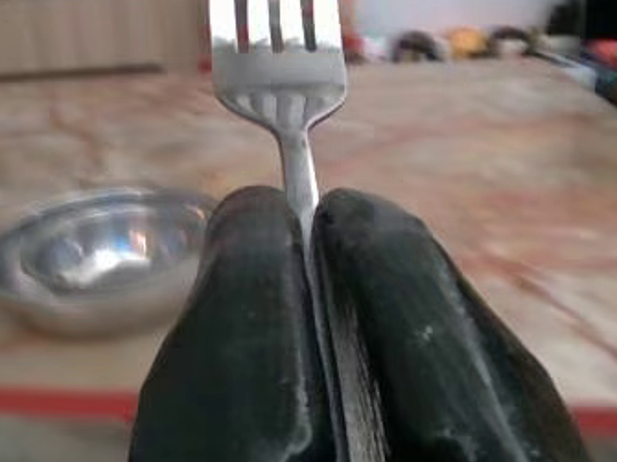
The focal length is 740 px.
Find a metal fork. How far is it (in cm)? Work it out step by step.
Position in the image: (277, 78)
Edge pixels: (211, 69), (344, 58)
Apparent size = sqrt((344 - 211)^2 + (69 - 58)^2) = 133 px
Real size: about 2.3 cm
Depth = focal length * real size / apparent size = 740 * 2.3 / 133 = 12.8 cm
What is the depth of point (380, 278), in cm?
7.2
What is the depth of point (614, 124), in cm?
78.2
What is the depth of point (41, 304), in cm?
40.6
